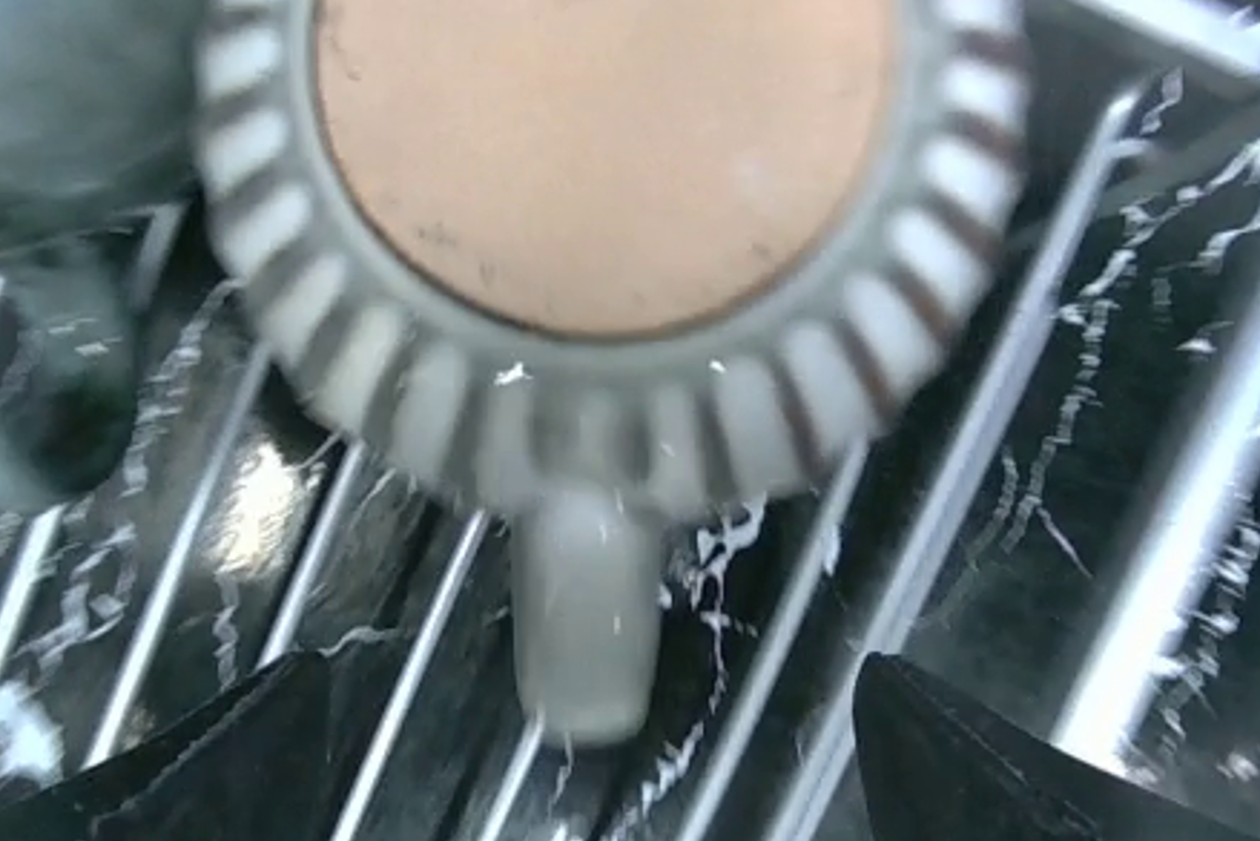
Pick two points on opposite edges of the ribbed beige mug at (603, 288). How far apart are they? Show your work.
True size: about 8.5 cm
Opposite edges: (245, 288), (985, 288)
Size in pixels = 985 - 245 = 740 px
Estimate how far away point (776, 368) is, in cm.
12.2
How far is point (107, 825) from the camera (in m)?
0.089
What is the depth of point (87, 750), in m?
0.243
